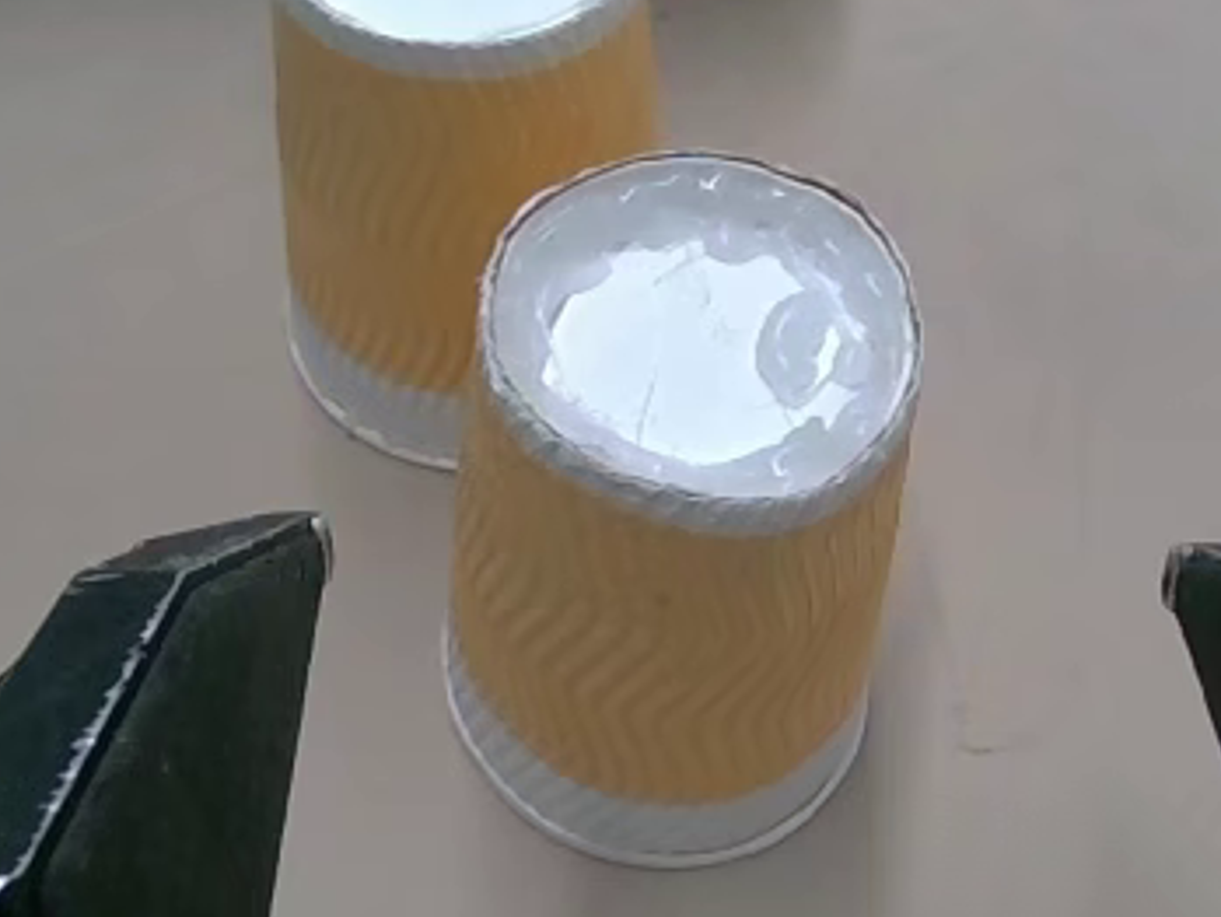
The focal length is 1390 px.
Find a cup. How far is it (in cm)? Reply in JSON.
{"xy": [467, 61], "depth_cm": 19.5}
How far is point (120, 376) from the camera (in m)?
0.258
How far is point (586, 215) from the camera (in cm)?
17.8
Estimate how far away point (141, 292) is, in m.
0.270
